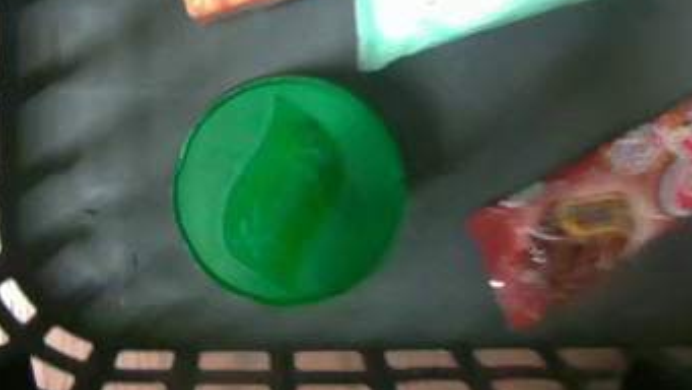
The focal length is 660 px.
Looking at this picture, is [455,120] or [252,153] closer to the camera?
[252,153]

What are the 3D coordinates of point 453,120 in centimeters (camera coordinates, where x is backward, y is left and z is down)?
(-27.4, -4.4, -3.1)

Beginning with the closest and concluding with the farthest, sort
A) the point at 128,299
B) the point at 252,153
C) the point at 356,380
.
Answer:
1. the point at 252,153
2. the point at 356,380
3. the point at 128,299

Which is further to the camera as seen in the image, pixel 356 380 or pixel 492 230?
pixel 492 230

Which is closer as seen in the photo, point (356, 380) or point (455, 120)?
point (356, 380)

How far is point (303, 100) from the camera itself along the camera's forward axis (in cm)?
18.4

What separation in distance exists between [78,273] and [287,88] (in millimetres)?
137

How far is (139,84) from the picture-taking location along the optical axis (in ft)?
0.84

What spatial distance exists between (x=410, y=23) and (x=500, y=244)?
0.10 metres

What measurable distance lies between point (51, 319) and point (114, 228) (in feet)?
0.14

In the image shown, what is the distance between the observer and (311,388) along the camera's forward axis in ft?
0.79

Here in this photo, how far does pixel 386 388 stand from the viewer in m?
0.24

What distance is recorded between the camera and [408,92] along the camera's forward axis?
0.886 ft

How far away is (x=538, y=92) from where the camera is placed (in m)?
0.28

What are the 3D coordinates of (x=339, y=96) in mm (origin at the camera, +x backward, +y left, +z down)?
(-186, 2, -28)

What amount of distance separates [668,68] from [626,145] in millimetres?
38

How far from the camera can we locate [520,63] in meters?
0.27

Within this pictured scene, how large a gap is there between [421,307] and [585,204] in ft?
0.26

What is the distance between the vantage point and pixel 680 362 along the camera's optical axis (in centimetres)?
27.4

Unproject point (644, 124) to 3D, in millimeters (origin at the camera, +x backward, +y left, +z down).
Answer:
(-275, -123, -29)

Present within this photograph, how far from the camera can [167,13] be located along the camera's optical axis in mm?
253

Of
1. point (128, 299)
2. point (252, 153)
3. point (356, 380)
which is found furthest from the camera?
point (128, 299)

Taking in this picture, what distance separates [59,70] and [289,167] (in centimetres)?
12.2
